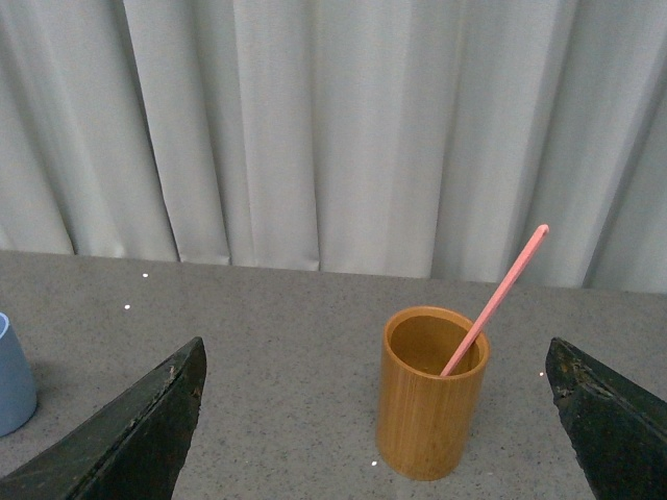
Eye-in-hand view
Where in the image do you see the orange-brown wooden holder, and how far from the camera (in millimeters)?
x=429, y=392, 302 mm
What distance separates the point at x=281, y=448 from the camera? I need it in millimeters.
385 mm
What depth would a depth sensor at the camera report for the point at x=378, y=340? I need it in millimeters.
509 mm
